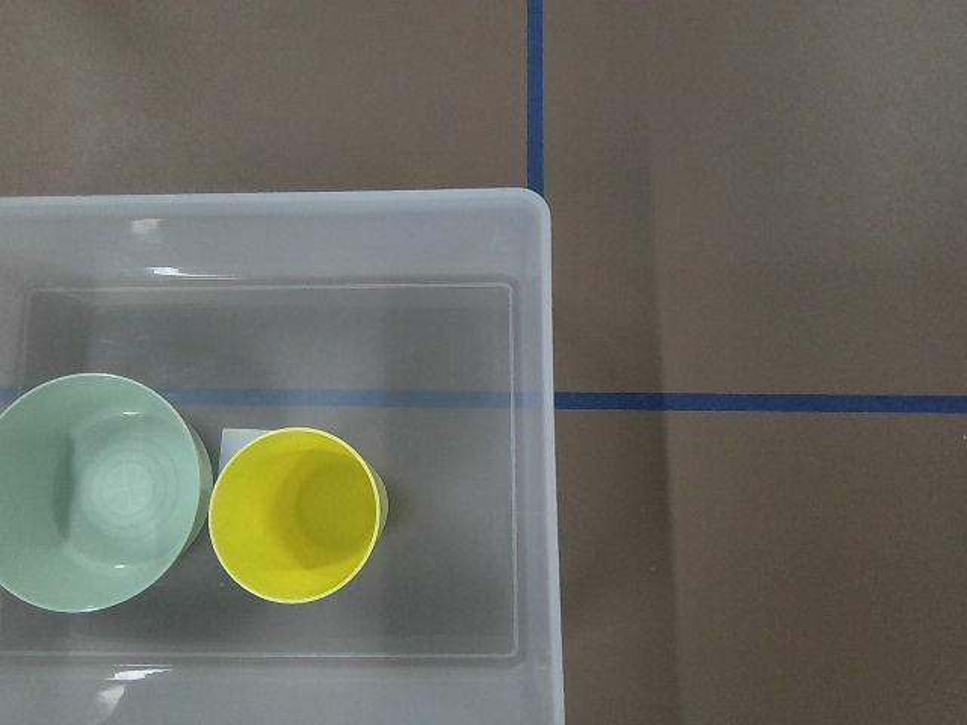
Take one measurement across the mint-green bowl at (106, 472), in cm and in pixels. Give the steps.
True span ≈ 11.8 cm
Edges: (105, 375), (105, 606)
Span in pixels = 606 - 375 = 231 px
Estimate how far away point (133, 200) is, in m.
0.323
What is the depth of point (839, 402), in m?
0.398
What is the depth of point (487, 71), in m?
0.436
